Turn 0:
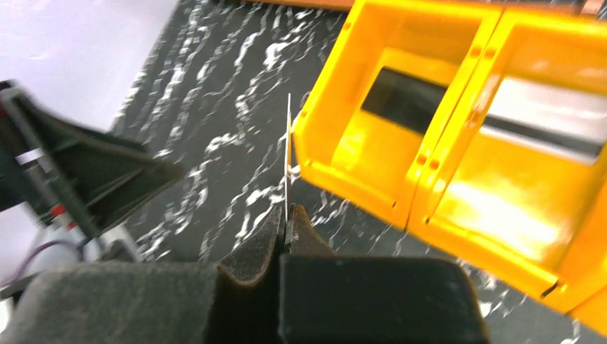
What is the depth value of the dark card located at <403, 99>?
About 320 mm from the camera.
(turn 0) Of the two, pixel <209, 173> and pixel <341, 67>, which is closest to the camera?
Pixel <341, 67> is nearer the lens.
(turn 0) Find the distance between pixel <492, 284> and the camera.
Depth: 261 mm.
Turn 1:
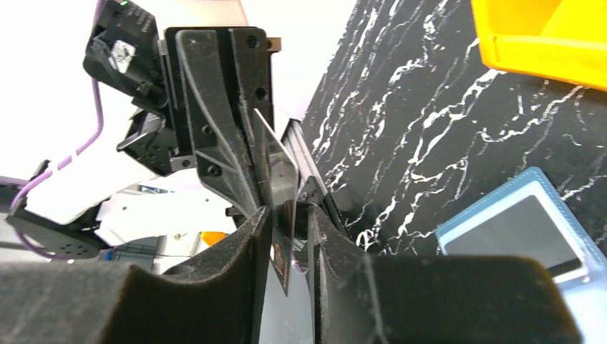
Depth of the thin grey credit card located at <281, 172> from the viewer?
Its depth is about 136 mm.
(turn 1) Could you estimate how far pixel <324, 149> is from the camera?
Roughly 566 mm from the viewpoint.
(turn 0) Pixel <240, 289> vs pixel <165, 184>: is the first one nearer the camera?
Yes.
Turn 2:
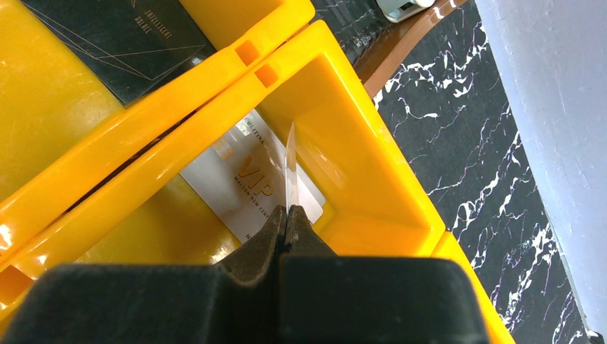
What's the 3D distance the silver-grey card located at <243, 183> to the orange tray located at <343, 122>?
73 mm
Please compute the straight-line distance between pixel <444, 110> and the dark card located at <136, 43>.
Just about 248 mm.
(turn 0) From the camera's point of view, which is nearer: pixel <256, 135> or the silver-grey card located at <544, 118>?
It's the silver-grey card located at <544, 118>.
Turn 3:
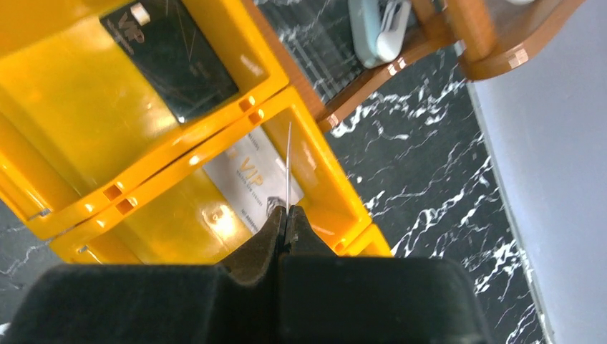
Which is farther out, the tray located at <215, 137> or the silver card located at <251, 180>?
The silver card, I'd say.
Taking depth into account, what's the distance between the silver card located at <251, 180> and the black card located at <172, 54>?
Just about 117 mm.
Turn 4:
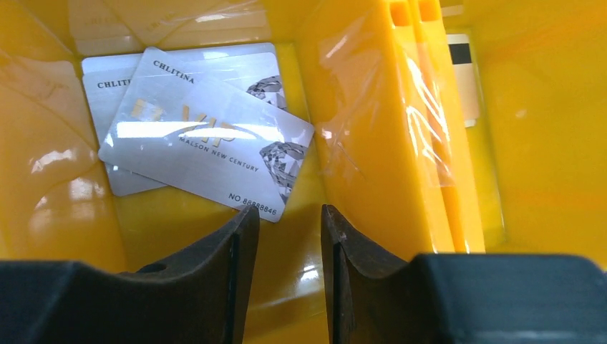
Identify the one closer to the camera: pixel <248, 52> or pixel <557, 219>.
That's pixel <248, 52>.
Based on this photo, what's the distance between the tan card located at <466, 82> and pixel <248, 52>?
About 135 mm apart.
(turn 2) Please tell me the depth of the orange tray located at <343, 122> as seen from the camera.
Depth: 137 mm.
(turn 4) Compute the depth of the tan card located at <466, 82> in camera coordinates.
Approximately 193 mm.
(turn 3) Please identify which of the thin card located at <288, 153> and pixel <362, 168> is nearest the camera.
The thin card located at <288, 153>, I think.
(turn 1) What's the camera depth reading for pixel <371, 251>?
It's about 382 mm away.
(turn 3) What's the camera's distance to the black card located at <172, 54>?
Close to 236 mm.
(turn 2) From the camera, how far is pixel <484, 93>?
I'd estimate 313 mm.
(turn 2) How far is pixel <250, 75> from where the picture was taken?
It's 103 mm away.
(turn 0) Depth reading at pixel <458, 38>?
Close to 261 mm.
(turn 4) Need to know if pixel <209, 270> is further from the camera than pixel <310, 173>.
No.
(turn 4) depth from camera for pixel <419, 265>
Looks like 37 mm.
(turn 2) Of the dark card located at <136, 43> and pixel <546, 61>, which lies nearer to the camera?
The dark card located at <136, 43> is closer.
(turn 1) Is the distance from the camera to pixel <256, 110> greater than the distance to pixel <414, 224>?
No.
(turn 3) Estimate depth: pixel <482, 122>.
I'd estimate 401 mm.
